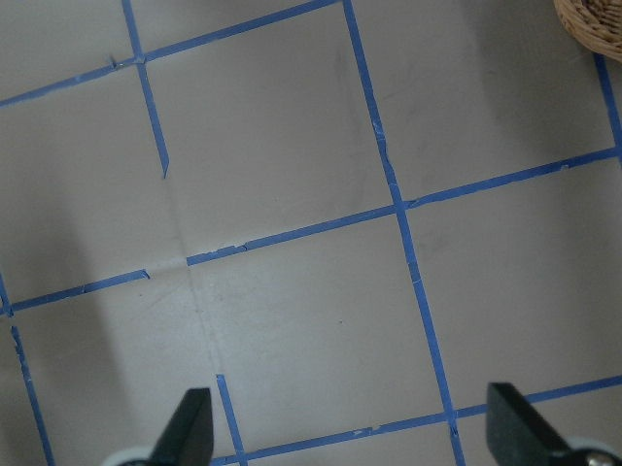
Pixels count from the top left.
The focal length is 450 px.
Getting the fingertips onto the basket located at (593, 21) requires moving 24 centimetres right, 22 centimetres up and 27 centimetres forward.
